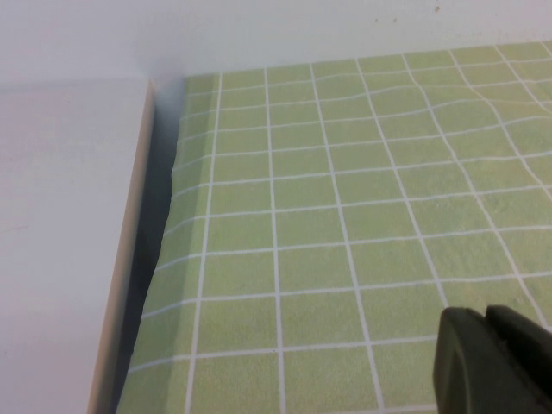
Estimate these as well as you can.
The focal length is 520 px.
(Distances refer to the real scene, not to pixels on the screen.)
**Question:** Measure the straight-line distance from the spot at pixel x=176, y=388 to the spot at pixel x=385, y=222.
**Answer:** 18.9 cm.

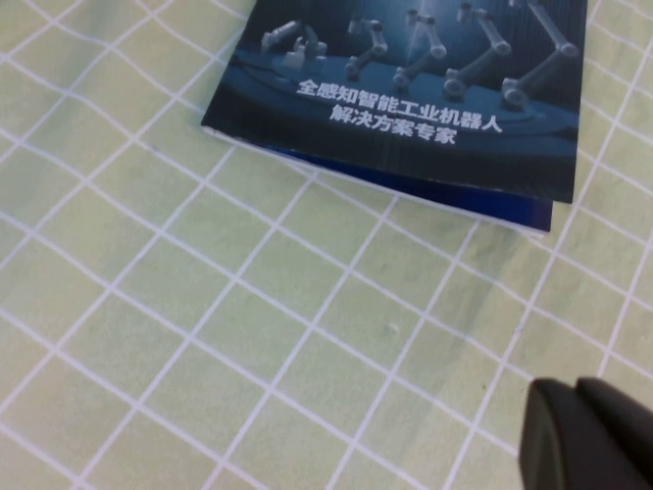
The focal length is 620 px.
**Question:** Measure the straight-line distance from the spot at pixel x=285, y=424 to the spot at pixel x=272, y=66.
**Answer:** 21.8 cm.

